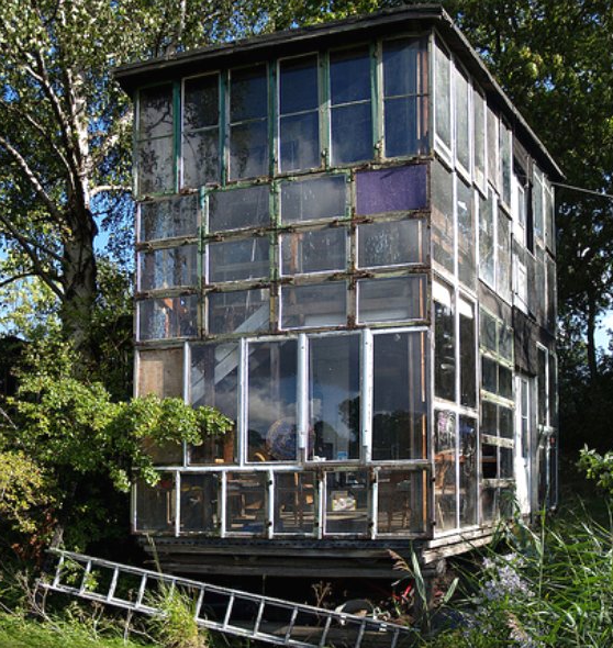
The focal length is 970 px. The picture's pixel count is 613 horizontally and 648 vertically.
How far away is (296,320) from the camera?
1152cm

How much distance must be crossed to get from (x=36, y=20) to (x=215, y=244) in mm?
4764

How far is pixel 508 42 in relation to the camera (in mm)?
22041

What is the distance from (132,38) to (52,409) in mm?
6896

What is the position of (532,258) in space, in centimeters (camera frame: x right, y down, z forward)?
(386, -112, 1666)

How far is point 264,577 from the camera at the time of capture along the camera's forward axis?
12026 millimetres

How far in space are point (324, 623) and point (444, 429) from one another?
2.71 m

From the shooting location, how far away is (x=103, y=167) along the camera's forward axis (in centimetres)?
1944

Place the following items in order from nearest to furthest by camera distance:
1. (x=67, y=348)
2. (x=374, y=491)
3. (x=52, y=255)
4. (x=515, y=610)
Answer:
1. (x=515, y=610)
2. (x=374, y=491)
3. (x=67, y=348)
4. (x=52, y=255)

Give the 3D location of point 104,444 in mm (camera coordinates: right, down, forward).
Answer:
(-2438, 1455, 11682)

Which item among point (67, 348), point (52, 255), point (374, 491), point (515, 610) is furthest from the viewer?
point (52, 255)

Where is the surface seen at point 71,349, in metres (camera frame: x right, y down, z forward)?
(-3.26, 0.36, 13.43)

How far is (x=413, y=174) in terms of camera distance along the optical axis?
1129cm

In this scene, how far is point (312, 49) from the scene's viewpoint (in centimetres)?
1202

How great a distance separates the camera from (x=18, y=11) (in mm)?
13972

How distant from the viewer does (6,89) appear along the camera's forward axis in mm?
17445

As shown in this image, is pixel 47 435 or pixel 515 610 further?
pixel 47 435

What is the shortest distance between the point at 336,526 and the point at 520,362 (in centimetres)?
558

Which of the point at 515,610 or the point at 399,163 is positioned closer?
the point at 515,610

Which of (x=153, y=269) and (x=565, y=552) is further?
(x=153, y=269)

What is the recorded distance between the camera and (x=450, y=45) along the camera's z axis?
40.2 feet

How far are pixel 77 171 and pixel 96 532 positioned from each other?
616cm

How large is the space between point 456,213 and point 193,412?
4.11 metres
